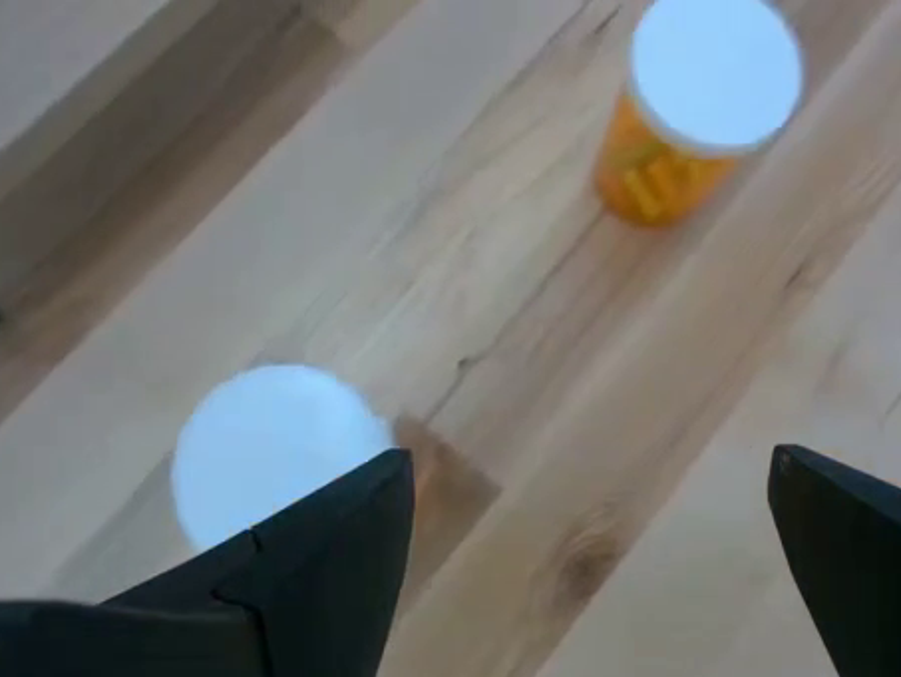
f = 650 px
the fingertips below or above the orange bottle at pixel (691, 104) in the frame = Below
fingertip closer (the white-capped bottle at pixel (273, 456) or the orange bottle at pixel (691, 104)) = The white-capped bottle
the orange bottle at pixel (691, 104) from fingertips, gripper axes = Right: 0.029 m, up: 0.062 m, forward: 0.075 m
